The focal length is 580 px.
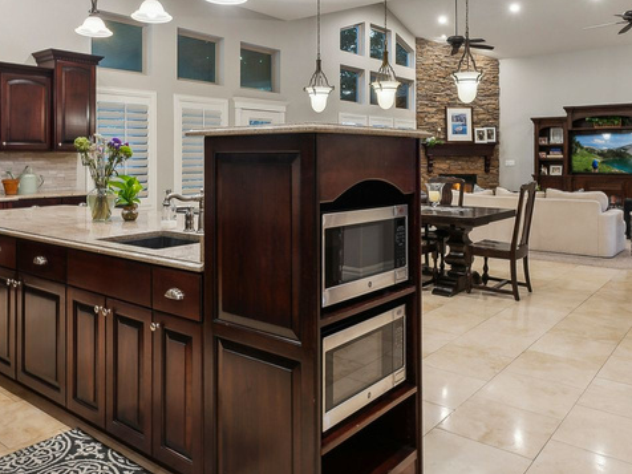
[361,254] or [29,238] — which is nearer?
[361,254]

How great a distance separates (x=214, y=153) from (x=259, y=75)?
757 centimetres

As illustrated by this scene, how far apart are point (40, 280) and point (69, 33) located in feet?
15.5

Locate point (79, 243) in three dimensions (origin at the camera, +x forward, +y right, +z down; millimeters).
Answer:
(2556, -1054, 15)

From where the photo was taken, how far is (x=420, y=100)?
13.4 m

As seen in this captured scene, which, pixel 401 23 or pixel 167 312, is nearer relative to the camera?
pixel 167 312

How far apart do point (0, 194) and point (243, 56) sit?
4388mm

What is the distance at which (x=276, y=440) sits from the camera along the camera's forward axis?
1.97 m

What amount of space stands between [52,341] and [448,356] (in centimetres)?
237

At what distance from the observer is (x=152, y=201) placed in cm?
763

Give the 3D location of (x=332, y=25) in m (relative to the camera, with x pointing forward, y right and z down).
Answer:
(10.22, 0.29, -3.92)

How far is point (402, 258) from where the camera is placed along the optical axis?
2267 millimetres

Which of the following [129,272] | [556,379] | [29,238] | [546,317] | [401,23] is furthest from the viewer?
[401,23]

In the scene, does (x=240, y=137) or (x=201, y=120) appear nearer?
(x=240, y=137)

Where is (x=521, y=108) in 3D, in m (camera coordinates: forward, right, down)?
(12.82, 4.57, -2.95)

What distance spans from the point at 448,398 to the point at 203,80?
634 centimetres

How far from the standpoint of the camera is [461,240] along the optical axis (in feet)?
18.0

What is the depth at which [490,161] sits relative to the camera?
43.1ft

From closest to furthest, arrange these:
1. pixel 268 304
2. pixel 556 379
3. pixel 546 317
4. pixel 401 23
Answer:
pixel 268 304
pixel 556 379
pixel 546 317
pixel 401 23

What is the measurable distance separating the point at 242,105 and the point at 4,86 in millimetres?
3658

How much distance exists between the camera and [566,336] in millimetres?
4266

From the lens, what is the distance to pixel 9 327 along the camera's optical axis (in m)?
3.12

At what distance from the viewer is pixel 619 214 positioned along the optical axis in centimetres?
747
